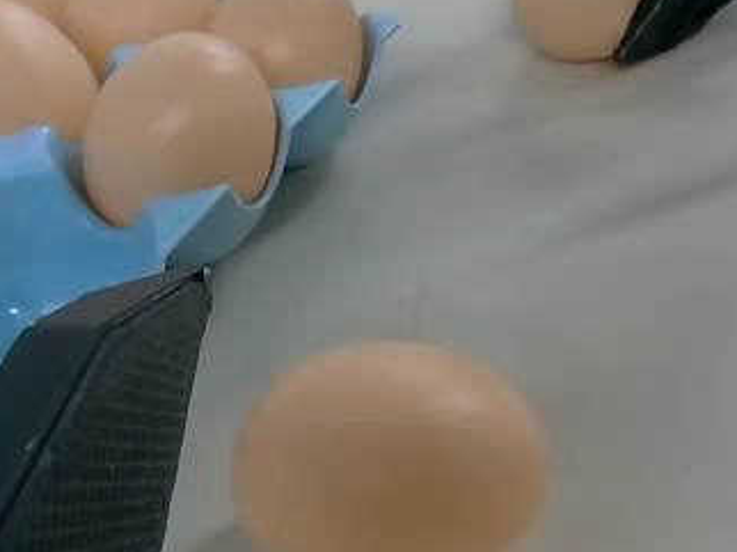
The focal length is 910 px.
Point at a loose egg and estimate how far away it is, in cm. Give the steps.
Pixel: (387, 466)
Opposite edges: (234, 470), (545, 470)
Span in pixels = 545 - 234 = 311 px
Physical span ≈ 4.9 cm
Distance = focal length · physical span / span in pixels = 910 · 4.9 / 311 = 14.3 cm
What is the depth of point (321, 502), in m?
0.135
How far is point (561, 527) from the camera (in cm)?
15.1
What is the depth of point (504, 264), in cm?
20.7
